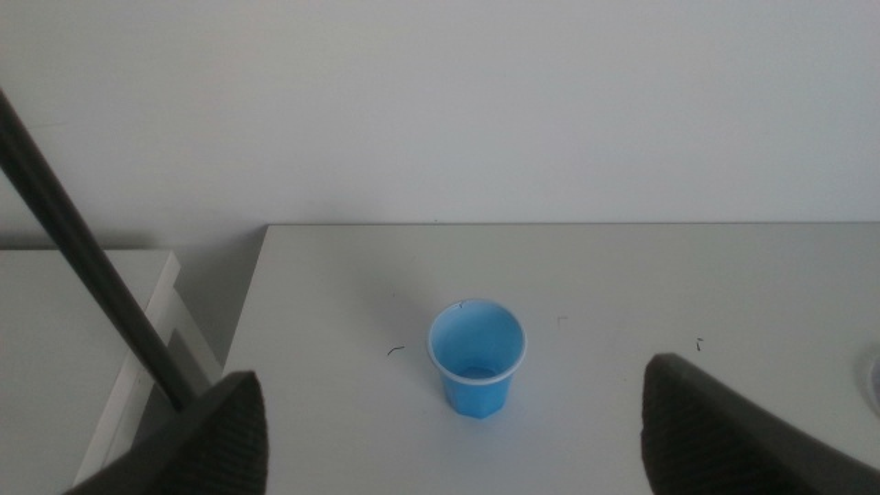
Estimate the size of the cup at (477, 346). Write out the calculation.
Real size ≈ 9.0 cm
Endpoints: (461, 301), (501, 408)
Apparent size = sqrt((501 - 461)^2 + (408 - 301)^2) = 114 px
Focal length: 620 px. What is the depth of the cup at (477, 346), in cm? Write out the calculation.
Depth = focal length * real size / apparent size = 620 * 9.0 / 114 = 48.9 cm
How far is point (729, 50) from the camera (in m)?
0.493
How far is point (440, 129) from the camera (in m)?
0.558
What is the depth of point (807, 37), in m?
0.483
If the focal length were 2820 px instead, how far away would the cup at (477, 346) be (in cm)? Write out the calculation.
Depth = focal length * real size / apparent size = 2820 * 9.0 / 114 = 222.6 cm
